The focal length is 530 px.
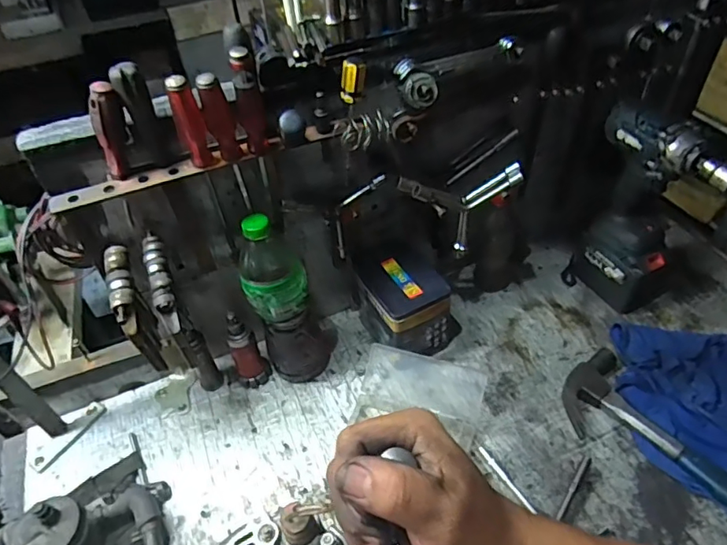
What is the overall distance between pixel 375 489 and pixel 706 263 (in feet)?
2.731

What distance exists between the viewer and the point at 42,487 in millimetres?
697

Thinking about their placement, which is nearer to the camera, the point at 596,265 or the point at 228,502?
the point at 228,502

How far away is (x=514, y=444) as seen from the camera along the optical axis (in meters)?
0.676

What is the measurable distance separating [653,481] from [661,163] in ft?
1.266

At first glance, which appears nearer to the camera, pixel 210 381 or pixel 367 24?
pixel 367 24

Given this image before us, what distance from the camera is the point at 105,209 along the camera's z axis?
583 millimetres

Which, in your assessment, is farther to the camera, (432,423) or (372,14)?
(372,14)

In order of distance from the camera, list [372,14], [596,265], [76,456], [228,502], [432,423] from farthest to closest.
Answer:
[596,265]
[76,456]
[228,502]
[372,14]
[432,423]

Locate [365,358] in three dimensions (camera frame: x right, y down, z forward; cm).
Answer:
(0.4, 12.8, 78.5)

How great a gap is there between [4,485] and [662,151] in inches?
36.77

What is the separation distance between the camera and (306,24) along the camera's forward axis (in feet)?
1.815

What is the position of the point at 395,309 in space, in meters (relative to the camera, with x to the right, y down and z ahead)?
(0.042, 0.048, 0.693)

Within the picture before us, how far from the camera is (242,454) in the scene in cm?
70.0

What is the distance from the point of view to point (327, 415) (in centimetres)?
72.7

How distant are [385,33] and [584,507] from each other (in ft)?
1.930

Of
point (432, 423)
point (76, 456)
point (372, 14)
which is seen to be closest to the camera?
point (432, 423)

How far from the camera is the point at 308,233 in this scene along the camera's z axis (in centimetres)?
71.3

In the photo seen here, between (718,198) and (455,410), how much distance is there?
1.309 meters

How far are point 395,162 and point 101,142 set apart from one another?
1.088 ft

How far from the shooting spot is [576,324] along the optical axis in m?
0.797

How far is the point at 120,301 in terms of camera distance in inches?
21.60

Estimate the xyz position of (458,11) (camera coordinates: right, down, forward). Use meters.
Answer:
(0.104, -0.285, 0.574)
